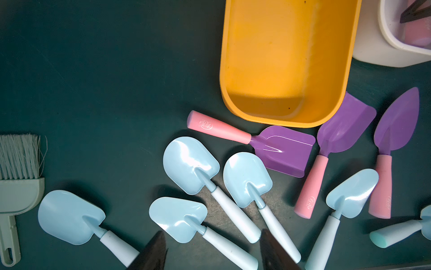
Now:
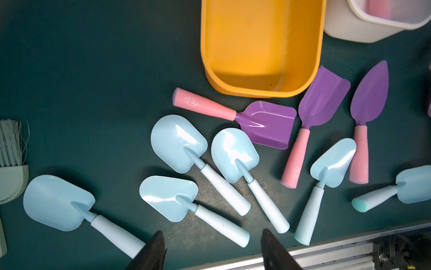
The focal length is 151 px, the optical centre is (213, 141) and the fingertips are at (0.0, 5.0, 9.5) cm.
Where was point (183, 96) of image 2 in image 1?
[198, 120]
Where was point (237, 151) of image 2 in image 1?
[249, 176]
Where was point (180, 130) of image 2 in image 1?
[192, 152]
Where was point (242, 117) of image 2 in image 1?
[257, 141]
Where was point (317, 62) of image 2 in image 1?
[343, 93]
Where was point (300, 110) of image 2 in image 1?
[319, 136]
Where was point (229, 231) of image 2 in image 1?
[237, 258]
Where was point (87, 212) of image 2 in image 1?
[97, 227]
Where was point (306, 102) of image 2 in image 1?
[326, 127]
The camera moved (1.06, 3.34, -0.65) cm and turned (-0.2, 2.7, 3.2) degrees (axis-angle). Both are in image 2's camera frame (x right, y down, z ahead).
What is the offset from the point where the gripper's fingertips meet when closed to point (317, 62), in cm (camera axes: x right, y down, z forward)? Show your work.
Match in image 1: (343, 93)
Lens distortion: small, but non-square pixels can throw off triangulation
Depth: about 20.5 cm
Right of the camera: about 14.3 cm
Down from the camera: about -10.1 cm
From the fingertips = (right, down, depth) - fingertips = (14.3, -10.1, 20.5) - (0.0, 5.0, 9.5) = (14.3, -15.1, 11.0) cm
Between the fingers? no
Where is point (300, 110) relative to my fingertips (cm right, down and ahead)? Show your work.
Match in image 1: (319, 136)
Lens distortion: small, but non-square pixels can throw off triangulation
Depth: about 27.2 cm
Right of the camera: about 15.8 cm
Down from the camera: about -5.3 cm
From the fingertips = (right, down, depth) - fingertips = (15.8, -5.3, 27.2) - (0.0, 5.0, 9.5) = (15.8, -10.3, 17.7) cm
Between the fingers? no
